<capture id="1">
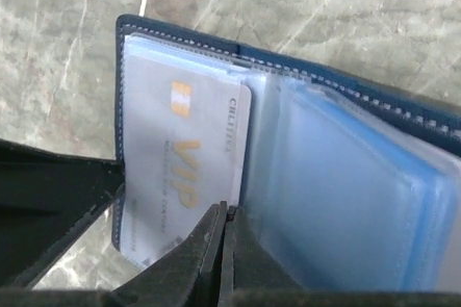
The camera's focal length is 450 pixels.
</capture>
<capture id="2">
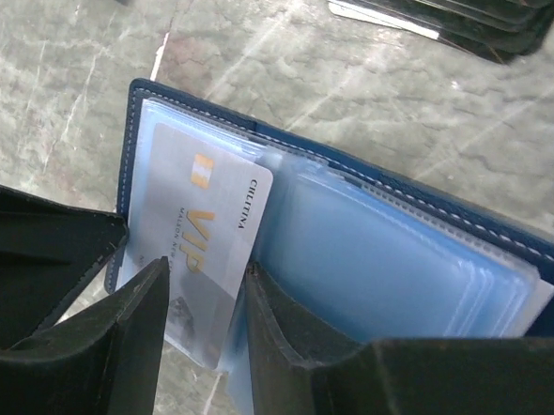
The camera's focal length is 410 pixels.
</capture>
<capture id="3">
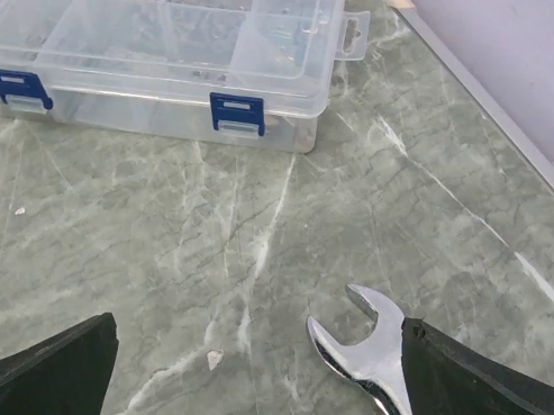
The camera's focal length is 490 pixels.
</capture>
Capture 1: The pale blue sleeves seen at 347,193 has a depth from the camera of twelve centimetres.
